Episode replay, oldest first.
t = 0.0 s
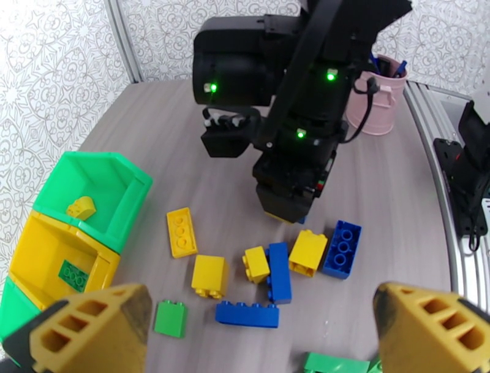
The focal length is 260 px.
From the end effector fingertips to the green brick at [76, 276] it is 31.1 centimeters.
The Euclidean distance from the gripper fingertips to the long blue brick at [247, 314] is 16.2 centimeters.
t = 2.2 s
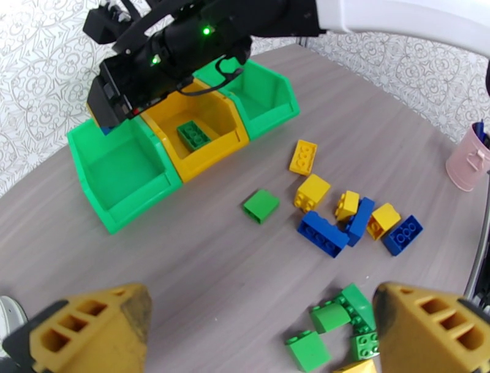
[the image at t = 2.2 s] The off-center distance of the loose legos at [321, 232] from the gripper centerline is 7.8 centimeters to the right.
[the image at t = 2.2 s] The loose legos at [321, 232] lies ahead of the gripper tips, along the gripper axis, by 17.7 centimeters.
